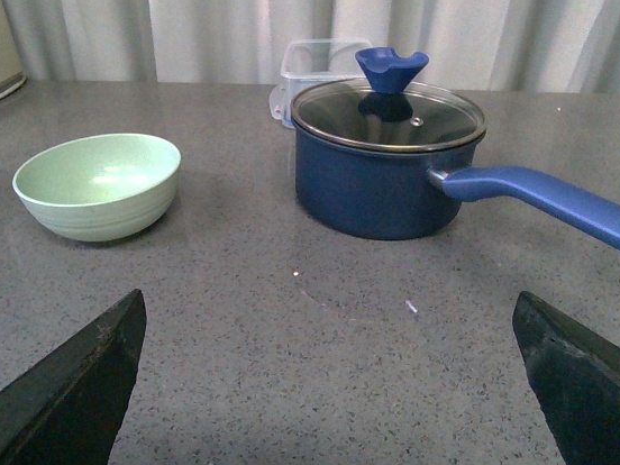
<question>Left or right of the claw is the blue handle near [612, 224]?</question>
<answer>right</answer>
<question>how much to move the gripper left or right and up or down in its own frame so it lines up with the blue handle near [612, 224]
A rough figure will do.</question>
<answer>17 cm right and 6 cm down</answer>
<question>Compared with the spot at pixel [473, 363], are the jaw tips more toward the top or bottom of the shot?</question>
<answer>top</answer>
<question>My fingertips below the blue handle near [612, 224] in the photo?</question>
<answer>yes</answer>
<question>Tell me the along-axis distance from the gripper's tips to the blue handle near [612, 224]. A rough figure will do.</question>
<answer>about 12 cm</answer>
